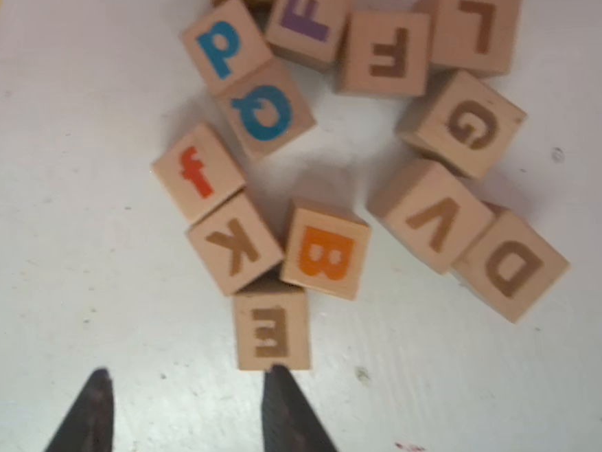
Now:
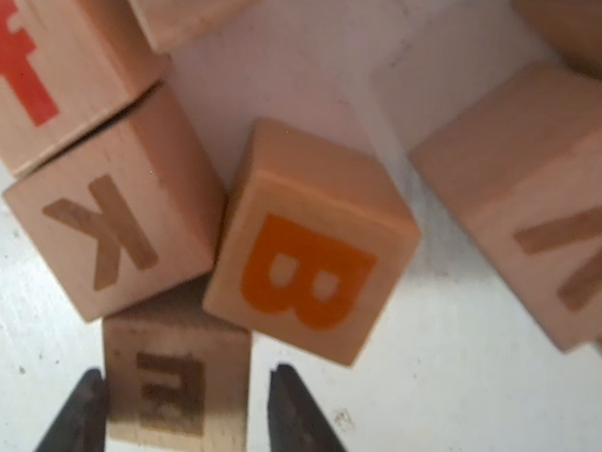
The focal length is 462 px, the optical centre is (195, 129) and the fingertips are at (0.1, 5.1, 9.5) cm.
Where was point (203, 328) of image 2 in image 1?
[282, 292]
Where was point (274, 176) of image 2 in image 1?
[306, 211]
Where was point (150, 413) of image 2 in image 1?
[260, 347]
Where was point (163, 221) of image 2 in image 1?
[260, 237]
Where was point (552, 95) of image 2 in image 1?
[412, 167]
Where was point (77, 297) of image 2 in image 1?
[221, 282]
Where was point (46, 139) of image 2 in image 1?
[207, 204]
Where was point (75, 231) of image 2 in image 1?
[220, 247]
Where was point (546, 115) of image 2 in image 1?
[409, 174]
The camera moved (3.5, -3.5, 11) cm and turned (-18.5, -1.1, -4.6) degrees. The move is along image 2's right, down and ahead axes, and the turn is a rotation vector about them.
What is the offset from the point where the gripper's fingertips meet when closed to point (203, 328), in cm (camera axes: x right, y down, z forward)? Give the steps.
Same point in image 1: (282, 292)
Lens distortion: small
Corrected for the turn = (282, 292) rotated by (18.5, 1.1, 4.6) degrees = (279, 143)
Parallax in y = 143 - 328 = -185 px
Pixels from centre = 143 - 129 = 14 px
Depth = (focal length * move down - pixels from centre * move ahead) / parallax = (462 * (-3.5) - 14 * 11) / (-185) = (-1617 - 154) / (-185) = -1771 / (-185) = 9.6 cm
Right of the camera ≈ 0.2 cm
Down from the camera ≈ 3.8 cm
From the fingertips = (right, down, depth) - fingertips = (0.2, 3.8, 9.6) - (0.1, 5.1, 9.5) = (0.1, -1.3, 0.1) cm
Would the fingertips close on that exact spot? maybe
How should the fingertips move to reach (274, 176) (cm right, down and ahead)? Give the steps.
Same point in image 1: (306, 211)
Lens distortion: small, but non-square pixels can throw off triangulation
Depth by eye ≈ 7.8 cm
Right of the camera = (x - centre x) * depth / focal length = (274 - 195) * 7.8 / 462 = 1.3 cm
Down from the camera = (y - centre y) * depth / focal length = (176 - 129) * 7.8 / 462 = 0.8 cm
From the fingertips = (right, down, depth) - fingertips = (1.3, 0.8, 7.8) - (0.1, 5.1, 9.5) = (1.2, -4.3, -1.7) cm
Would the fingertips close on that exact spot? no
